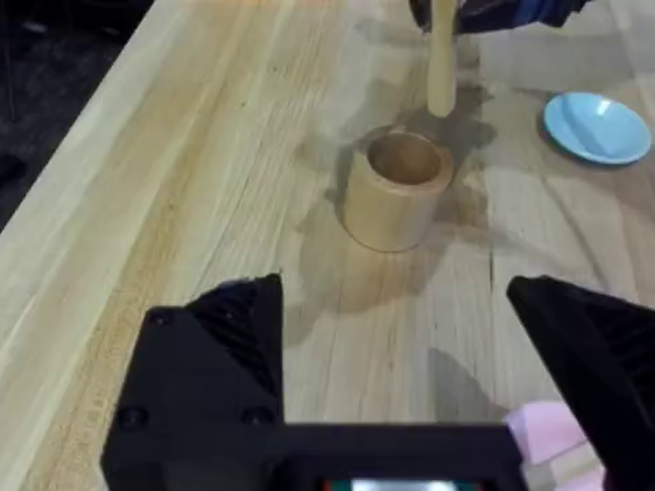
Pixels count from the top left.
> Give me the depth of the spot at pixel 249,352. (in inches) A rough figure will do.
Close to 5 in.
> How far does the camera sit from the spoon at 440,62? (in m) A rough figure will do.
About 0.24 m.
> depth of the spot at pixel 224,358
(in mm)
Close to 118 mm.
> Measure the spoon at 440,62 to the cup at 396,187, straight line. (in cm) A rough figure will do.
~7 cm
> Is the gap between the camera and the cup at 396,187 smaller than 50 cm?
yes
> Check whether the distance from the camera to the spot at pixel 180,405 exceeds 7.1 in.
no
